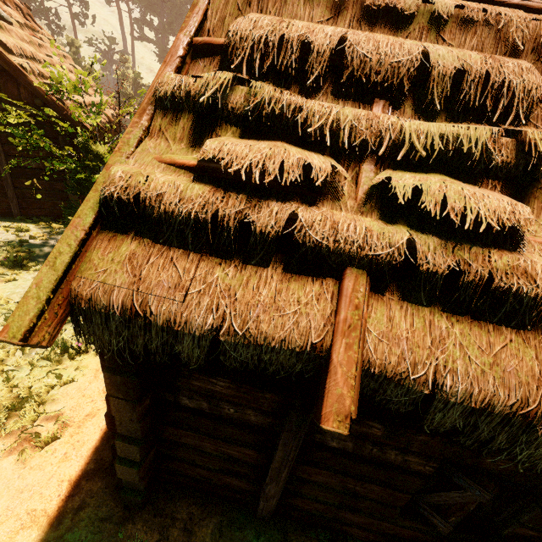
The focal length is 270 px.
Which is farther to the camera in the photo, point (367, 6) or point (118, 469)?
point (118, 469)

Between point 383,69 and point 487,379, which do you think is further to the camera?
point 383,69

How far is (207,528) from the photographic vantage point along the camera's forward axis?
3.56m

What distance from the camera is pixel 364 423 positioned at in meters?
2.60

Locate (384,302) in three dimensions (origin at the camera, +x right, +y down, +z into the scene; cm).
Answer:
(81, 23, 195)

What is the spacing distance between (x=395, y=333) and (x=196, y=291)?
1.42 metres

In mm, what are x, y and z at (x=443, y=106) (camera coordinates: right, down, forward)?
(1613, -1542, 2537)

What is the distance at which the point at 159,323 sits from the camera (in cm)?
194

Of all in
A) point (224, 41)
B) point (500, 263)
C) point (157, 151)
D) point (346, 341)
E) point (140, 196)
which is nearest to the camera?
point (346, 341)

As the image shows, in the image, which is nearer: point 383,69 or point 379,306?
point 379,306

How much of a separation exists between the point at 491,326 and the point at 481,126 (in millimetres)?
1675

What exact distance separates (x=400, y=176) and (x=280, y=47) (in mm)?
1817

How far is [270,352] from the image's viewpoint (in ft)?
6.20

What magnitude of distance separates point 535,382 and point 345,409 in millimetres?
1322

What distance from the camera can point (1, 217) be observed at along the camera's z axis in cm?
997

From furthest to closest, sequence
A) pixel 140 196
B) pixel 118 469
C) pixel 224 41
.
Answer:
pixel 118 469
pixel 224 41
pixel 140 196

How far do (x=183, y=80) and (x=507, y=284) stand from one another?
3.00 m

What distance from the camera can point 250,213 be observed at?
1975mm

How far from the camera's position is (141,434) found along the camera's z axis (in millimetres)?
2967

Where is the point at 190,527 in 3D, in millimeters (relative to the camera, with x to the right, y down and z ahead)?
(-1049, 3357, 3551)

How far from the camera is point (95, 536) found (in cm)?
333

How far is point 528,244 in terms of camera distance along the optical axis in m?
2.05

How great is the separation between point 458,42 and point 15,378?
7.92 meters
